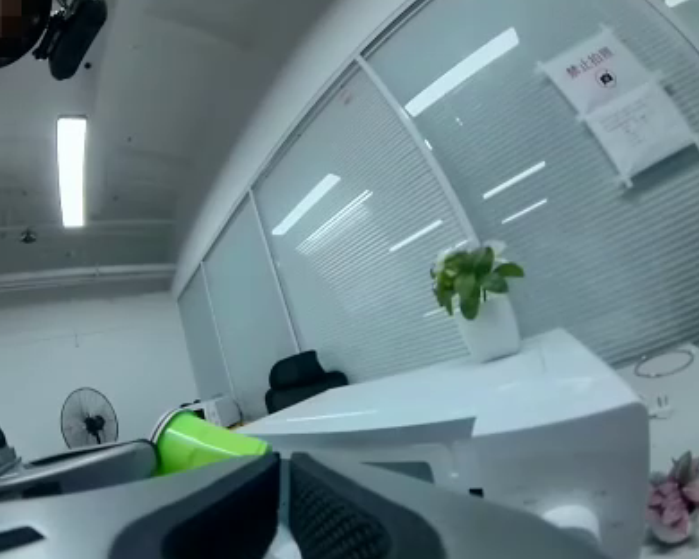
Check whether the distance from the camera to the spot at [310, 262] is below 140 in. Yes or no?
yes

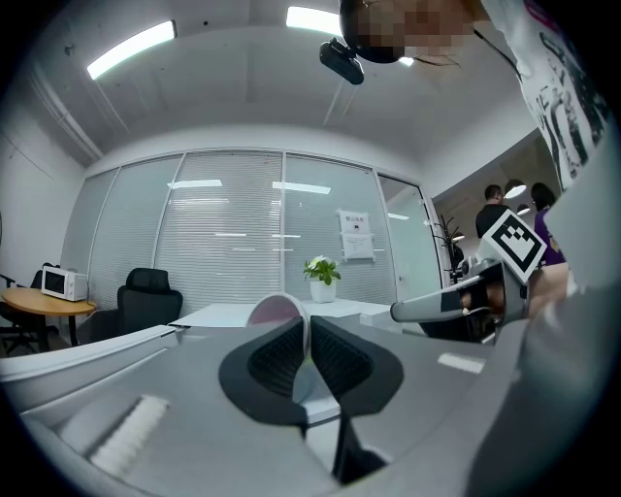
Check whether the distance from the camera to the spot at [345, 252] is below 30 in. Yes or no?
no

